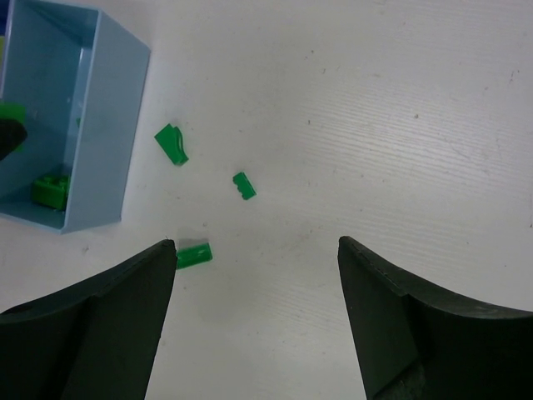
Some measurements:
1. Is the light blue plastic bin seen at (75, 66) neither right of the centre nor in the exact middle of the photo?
yes
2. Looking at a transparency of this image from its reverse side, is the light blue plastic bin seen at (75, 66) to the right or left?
right
